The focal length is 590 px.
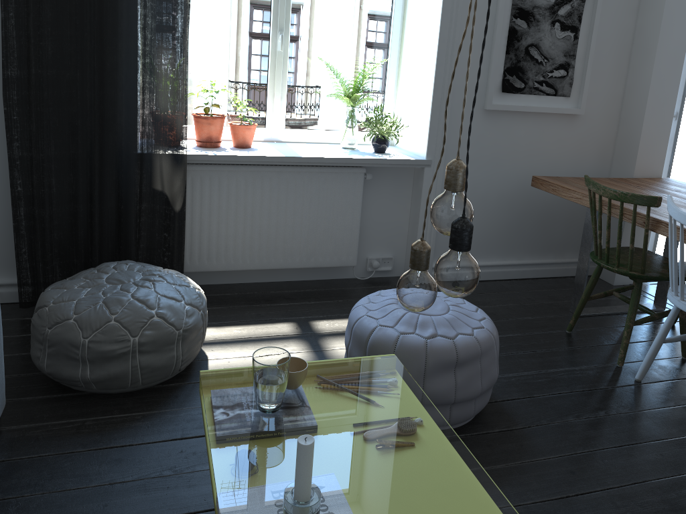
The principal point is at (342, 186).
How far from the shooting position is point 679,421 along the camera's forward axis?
2333 mm

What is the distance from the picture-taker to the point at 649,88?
3.55 metres

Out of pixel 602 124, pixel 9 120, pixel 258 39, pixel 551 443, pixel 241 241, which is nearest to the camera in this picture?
pixel 551 443

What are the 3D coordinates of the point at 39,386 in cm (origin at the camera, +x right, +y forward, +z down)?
(-115, 224, 76)

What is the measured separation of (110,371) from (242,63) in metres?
1.96

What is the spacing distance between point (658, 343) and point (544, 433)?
0.76m

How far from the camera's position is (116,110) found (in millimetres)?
2762

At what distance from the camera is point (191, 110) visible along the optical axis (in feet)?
11.3

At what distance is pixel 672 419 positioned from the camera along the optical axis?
2338mm

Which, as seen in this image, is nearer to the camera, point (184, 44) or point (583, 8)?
point (184, 44)

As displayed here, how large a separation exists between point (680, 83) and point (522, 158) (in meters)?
1.17

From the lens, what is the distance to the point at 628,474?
1995 millimetres

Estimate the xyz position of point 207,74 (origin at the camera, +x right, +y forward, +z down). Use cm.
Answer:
(-79, 343, -65)

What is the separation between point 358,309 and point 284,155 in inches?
44.6

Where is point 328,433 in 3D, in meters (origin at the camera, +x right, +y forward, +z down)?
(-0.24, 10.03, 4.20)

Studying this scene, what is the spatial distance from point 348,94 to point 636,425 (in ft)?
7.22

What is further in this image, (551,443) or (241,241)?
(241,241)

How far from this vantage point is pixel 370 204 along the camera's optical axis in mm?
3515

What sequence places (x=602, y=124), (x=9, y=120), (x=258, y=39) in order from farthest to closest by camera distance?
(x=602, y=124), (x=258, y=39), (x=9, y=120)

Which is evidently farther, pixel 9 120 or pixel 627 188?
pixel 627 188

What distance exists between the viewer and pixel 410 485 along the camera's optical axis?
9275 mm

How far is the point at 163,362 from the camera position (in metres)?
2.21

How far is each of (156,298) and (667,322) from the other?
214 cm
